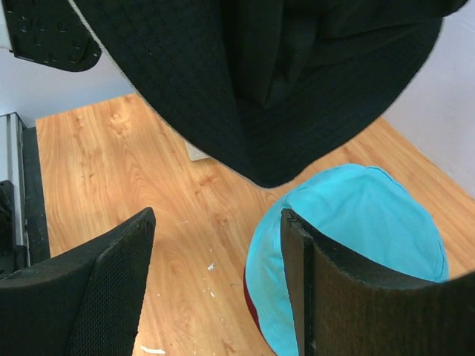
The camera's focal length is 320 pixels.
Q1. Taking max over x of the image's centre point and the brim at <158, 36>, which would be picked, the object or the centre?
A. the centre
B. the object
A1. A

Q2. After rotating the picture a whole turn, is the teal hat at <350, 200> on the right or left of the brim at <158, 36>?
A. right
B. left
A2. A

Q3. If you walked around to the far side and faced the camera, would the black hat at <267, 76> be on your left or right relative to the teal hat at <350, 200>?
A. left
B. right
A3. B

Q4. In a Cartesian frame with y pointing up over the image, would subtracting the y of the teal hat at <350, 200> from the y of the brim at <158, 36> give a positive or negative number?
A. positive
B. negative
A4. A

